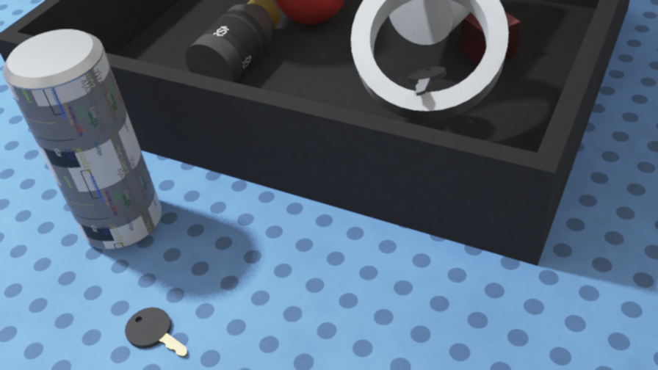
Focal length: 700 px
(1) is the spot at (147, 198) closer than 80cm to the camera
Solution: yep
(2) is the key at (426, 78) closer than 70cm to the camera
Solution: yep
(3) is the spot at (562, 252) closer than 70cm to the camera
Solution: yep
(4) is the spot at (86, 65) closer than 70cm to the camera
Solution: yep
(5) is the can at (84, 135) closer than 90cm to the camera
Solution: yep
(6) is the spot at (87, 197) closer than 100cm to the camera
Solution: yep
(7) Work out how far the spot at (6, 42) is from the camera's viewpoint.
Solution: 50.3cm
